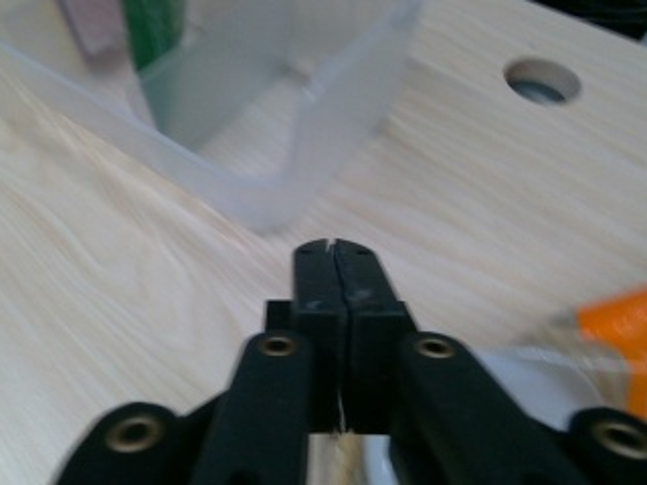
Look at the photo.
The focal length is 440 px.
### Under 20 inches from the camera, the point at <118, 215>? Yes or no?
yes

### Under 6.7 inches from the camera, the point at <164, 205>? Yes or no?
no

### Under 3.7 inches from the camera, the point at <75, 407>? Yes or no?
no

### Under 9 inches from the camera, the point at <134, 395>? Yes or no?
yes

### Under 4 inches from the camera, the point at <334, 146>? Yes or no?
no

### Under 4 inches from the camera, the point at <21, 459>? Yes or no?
no

